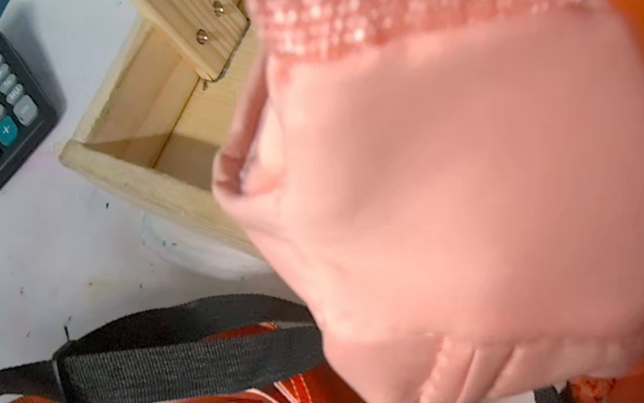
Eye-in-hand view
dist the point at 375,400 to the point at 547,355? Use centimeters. 3.4 cm
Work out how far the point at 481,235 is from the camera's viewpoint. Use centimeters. 6.4 cm
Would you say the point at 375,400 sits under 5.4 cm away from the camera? No
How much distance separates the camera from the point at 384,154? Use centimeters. 6.0 cm
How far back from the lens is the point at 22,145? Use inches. 19.2 in
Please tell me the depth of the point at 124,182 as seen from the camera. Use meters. 0.343 m
